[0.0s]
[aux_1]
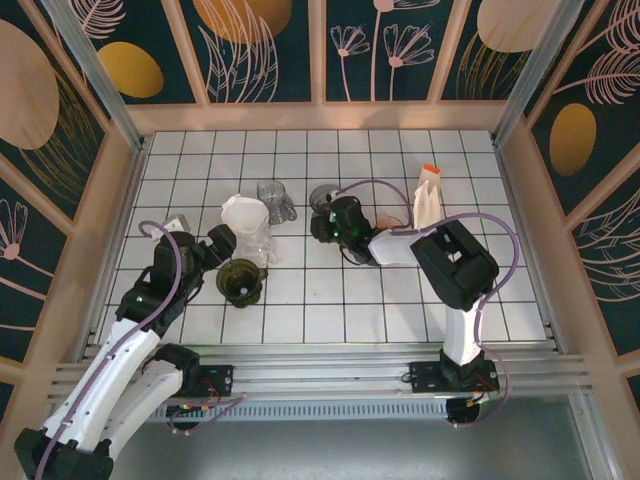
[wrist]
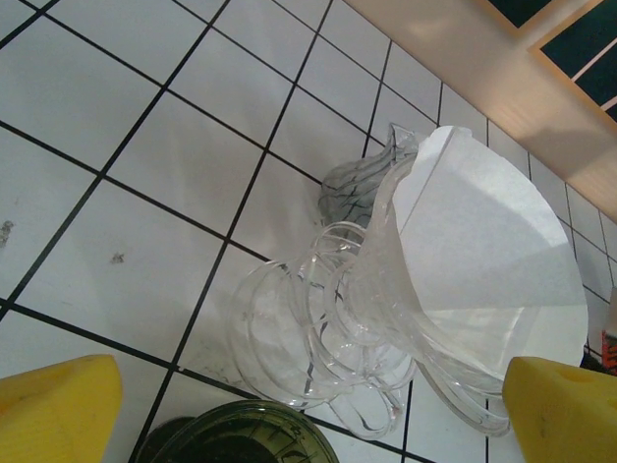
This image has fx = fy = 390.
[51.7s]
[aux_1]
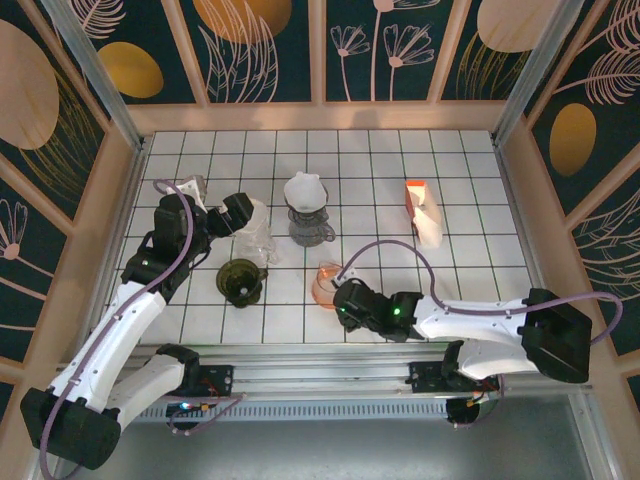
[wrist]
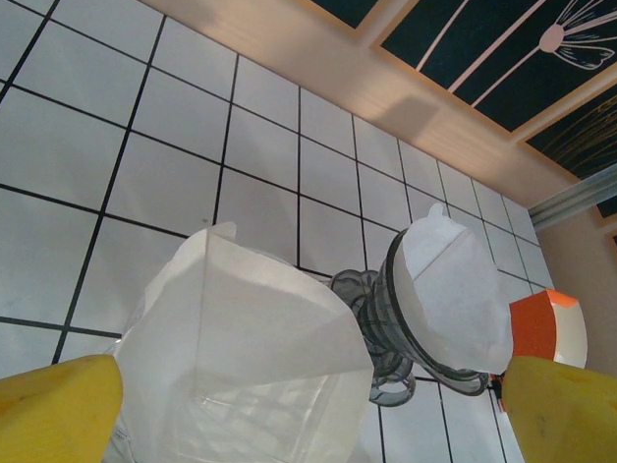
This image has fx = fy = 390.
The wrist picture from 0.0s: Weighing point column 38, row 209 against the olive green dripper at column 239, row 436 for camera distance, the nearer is the olive green dripper at column 239, row 436.
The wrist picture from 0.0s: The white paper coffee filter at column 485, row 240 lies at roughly 0.184 m from the camera.
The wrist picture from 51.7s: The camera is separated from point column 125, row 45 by 0.426 m.
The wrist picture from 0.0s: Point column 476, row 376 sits 0.145 m from the camera.
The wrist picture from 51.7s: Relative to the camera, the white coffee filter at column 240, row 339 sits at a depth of 0.193 m.
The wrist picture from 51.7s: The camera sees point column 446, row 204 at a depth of 0.667 m.
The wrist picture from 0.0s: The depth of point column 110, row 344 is 0.235 m.
